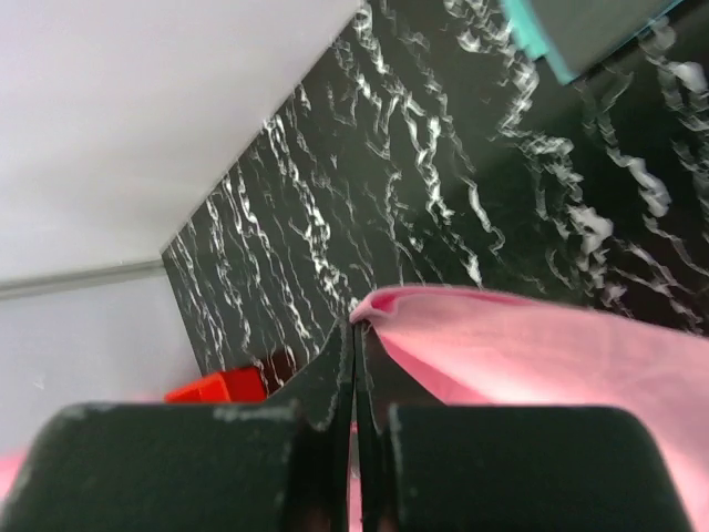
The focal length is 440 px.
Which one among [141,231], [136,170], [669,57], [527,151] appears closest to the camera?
[669,57]

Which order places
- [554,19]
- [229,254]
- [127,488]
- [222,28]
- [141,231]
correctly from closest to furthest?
[127,488]
[554,19]
[222,28]
[229,254]
[141,231]

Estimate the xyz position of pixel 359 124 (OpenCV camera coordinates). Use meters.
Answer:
(0.001, -0.184, 0.546)

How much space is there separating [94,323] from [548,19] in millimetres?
950

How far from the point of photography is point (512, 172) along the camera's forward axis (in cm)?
42.6

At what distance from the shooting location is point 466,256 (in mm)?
473

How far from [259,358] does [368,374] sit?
728 mm

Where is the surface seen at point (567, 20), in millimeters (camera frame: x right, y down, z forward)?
(170, -204, 350)

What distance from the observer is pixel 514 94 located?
0.413 m

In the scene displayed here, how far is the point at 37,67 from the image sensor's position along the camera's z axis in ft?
1.372

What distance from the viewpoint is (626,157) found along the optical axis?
0.359 metres

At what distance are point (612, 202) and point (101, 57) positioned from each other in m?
0.511

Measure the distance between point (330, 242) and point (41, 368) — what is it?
63.7 cm

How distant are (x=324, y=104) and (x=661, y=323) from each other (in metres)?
0.460

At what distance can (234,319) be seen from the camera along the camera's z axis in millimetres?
827

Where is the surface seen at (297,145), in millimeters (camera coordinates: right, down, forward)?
(-89, -182, 630)

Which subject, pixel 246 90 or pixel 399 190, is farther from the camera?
pixel 246 90

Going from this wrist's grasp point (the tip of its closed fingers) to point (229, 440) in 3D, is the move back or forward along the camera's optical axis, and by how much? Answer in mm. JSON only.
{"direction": "back", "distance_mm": 117}

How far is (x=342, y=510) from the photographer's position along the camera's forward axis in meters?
0.071

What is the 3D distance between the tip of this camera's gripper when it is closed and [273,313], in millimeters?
607

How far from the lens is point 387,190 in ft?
1.749

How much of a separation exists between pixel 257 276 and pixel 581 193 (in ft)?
1.735

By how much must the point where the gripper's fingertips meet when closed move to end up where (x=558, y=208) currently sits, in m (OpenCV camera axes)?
(0.187, -0.077, 0.252)

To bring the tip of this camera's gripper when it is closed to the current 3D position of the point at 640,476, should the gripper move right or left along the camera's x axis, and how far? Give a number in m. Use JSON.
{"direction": "right", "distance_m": 0.022}

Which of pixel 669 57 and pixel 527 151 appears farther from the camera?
pixel 527 151

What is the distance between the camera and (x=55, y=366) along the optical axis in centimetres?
82.9

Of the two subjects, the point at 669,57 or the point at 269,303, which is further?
the point at 269,303
